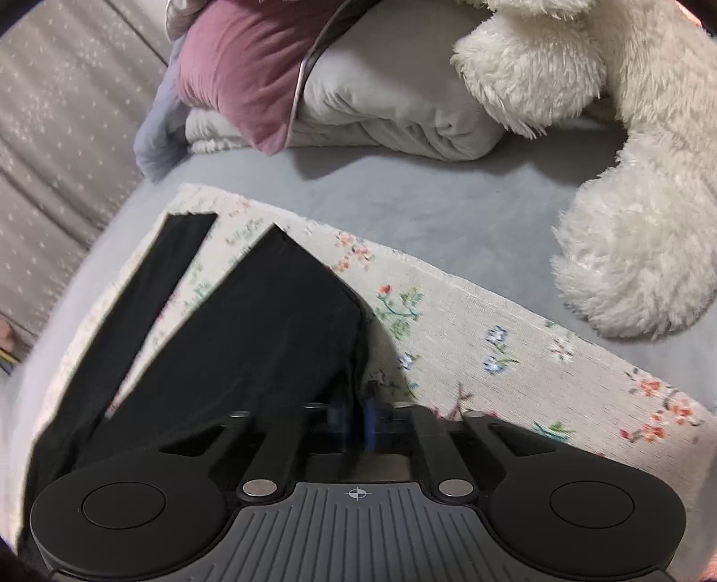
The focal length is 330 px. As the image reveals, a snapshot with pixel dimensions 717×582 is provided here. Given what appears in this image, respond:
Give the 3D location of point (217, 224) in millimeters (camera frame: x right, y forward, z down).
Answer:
(-163, 343, -96)

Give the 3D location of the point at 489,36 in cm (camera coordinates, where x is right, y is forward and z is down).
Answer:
(6.6, 11.9, -14.2)

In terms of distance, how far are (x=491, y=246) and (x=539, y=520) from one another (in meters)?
0.14

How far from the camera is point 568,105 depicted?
119 millimetres

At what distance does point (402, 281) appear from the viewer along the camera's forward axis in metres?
0.18

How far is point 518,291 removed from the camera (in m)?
0.14

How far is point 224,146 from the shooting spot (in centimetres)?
51.5

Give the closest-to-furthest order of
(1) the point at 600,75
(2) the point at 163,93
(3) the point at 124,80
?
1. (1) the point at 600,75
2. (2) the point at 163,93
3. (3) the point at 124,80

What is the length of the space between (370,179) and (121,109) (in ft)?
7.54

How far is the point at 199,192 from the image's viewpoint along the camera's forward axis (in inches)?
17.72

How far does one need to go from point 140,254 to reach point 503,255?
580 millimetres

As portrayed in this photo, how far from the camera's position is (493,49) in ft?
0.39

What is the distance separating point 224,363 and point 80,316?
0.66 m

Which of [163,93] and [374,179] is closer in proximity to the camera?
[374,179]

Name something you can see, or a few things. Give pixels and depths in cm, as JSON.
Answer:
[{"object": "pants", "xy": [250, 331], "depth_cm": 21.3}, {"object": "white plush toy", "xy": [627, 224], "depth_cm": 9.6}]

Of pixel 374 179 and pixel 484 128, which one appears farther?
pixel 374 179

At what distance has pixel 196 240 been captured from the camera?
13.86 inches

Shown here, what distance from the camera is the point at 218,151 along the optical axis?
557 millimetres
